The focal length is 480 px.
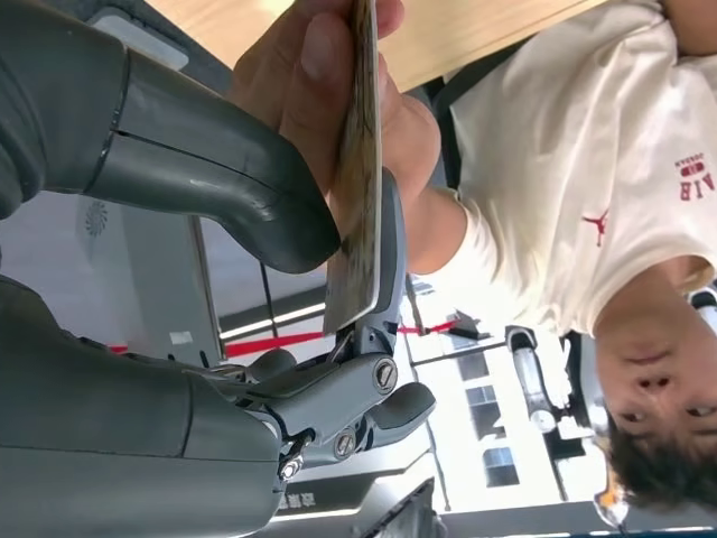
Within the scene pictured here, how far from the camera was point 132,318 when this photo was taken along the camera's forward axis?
104.4 cm

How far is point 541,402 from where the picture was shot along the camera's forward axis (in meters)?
1.570

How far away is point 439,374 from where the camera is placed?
4.700m

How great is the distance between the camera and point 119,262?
3.567ft

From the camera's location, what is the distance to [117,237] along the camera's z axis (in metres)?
1.099

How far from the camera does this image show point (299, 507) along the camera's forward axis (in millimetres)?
4122

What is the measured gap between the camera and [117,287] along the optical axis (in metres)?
1.080

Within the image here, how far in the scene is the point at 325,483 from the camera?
4111 millimetres
